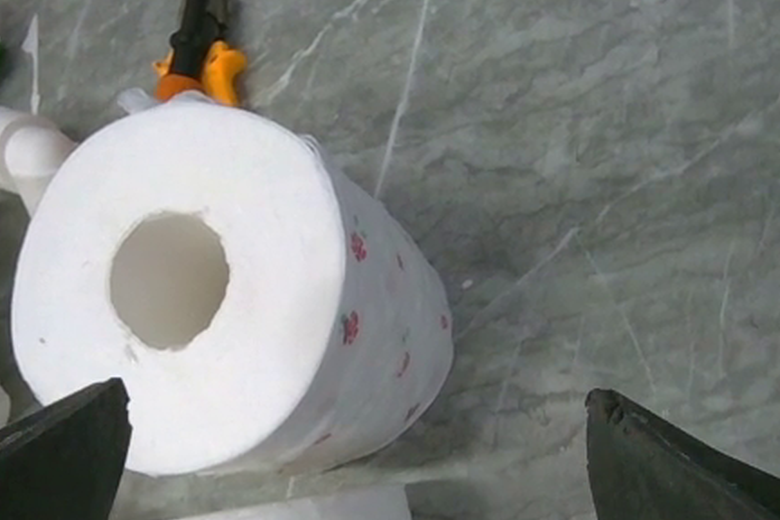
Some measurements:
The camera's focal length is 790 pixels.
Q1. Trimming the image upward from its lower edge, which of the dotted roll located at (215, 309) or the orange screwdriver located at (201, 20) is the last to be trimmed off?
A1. The orange screwdriver

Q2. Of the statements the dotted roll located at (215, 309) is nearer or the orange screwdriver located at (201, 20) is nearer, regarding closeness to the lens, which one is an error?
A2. The orange screwdriver is nearer

